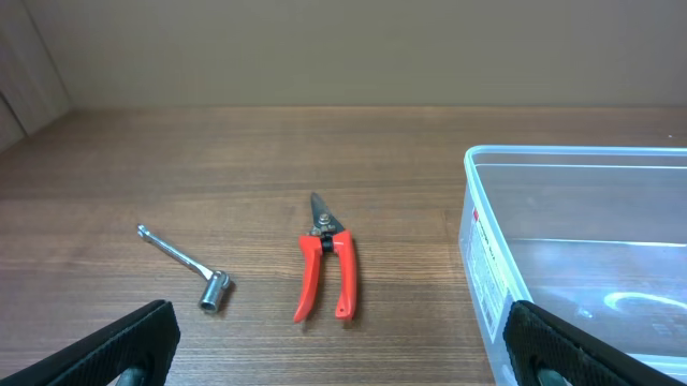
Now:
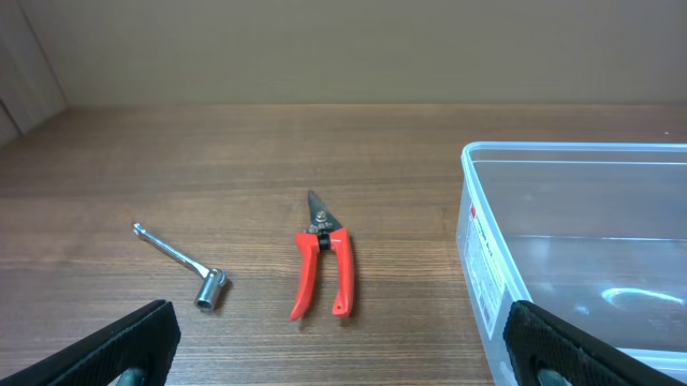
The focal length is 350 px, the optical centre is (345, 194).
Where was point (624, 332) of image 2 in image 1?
[627, 337]
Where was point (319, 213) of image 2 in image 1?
[322, 216]
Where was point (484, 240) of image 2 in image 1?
[487, 244]
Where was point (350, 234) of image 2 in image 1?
[353, 236]
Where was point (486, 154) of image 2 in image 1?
[489, 158]
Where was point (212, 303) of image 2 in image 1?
[215, 305]
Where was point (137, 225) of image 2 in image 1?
[142, 227]
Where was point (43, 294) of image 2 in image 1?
[48, 295]
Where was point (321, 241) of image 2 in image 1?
[324, 244]
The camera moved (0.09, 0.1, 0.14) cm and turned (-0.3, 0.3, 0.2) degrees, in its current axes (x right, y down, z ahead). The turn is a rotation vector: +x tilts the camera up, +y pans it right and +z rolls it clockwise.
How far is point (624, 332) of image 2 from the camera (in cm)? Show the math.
Match in image 1: (627, 337)
Lens distortion: small
With the camera's turn undone = (627, 337) rotated by (0.3, -0.3, -0.2) degrees = (624, 333)
Shift in y = 333 − 332 = 1 px, too small to triangulate
Depth ≈ 25.8 cm
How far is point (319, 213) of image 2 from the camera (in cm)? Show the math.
Match in image 1: (322, 216)
Lens distortion: small
With the camera's turn undone = (322, 216) rotated by (0.3, -0.3, -0.2) degrees = (320, 214)
Shift in x = 320 − 319 = 1 px, too small to triangulate
Depth ≈ 37.4 cm
